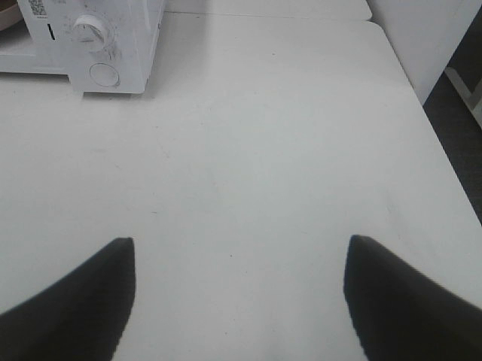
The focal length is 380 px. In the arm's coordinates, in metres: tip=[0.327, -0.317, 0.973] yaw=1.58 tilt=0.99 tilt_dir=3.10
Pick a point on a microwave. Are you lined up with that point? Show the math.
Microwave: pixel (99, 38)
Going straight down, the gripper lands: below the picture
Error right in the picture ≈ -0.141 m
Error up in the picture ≈ 0.319 m
Picture right, in the arm's axes = (cos(yaw), sin(yaw)) = (cos(1.58), sin(1.58)) = (-0.009, 1.000)
Picture up, in the arm's axes = (-sin(yaw), cos(yaw)) = (-1.000, -0.009)
Move = error right × picture right + error up × picture up = -0.141 × (-0.009, 1.000) + 0.319 × (-1.000, -0.009) = (-0.318, -0.144) m
New position = tip + move = (0.327, -0.317) + (-0.318, -0.144) = (0.009, -0.461) m
Distance to move = √((-0.318)² + (-0.144)²) = 0.349 m
Lined up (within 0.02 m)? 0.349 ≥ 0.02, so no
